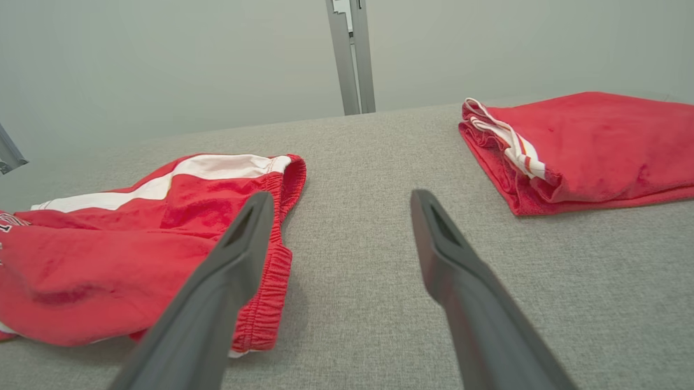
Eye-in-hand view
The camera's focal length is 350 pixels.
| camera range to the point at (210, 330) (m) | 0.07 |
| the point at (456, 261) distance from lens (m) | 0.08 |
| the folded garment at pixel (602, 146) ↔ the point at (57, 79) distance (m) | 1.09 |
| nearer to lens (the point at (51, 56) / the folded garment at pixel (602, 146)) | folded garment at pixel (602, 146) |
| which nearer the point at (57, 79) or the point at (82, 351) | point at (82, 351) |
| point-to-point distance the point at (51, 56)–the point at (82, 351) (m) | 0.87 |
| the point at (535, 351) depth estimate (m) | 0.06 |
